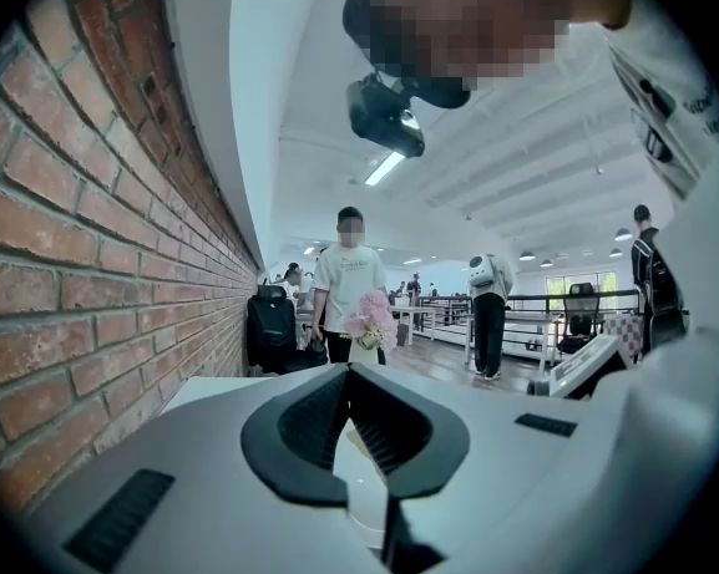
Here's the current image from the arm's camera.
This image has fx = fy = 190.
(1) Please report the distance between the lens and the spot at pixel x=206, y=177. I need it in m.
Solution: 0.453 metres
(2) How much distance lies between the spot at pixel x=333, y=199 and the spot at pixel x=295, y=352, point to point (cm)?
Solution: 289.9 centimetres
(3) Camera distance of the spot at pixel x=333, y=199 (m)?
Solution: 3.406 metres
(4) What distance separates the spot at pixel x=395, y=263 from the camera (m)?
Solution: 4.759 metres
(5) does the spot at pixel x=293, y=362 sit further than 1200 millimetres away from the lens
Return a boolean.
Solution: true
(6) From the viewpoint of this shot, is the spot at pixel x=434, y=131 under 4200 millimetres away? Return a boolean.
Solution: true
